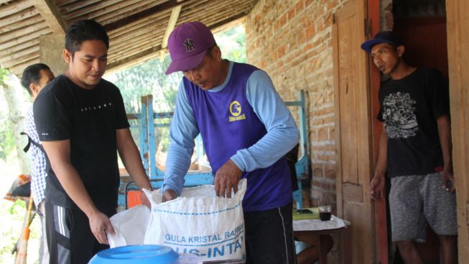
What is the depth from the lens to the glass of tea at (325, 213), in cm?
392.2
